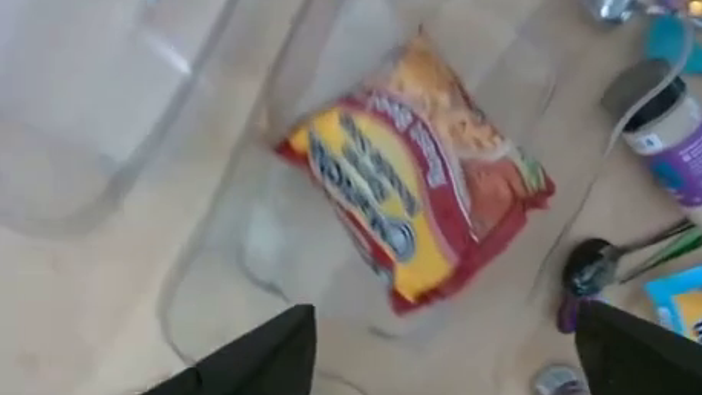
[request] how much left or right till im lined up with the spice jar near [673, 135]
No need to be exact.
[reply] Something like 16 cm to the right.
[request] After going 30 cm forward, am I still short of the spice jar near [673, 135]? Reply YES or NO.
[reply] NO
